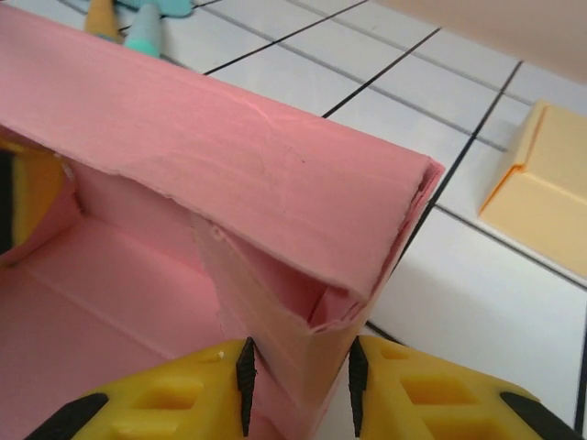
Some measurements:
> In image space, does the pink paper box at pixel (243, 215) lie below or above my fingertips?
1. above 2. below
1.
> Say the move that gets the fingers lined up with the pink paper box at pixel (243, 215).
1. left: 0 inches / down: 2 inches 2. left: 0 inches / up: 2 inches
2.
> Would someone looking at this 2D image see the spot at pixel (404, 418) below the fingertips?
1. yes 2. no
1.
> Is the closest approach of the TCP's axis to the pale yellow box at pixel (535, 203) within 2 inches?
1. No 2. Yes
1.
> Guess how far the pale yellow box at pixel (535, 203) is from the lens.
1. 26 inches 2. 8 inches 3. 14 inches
2.
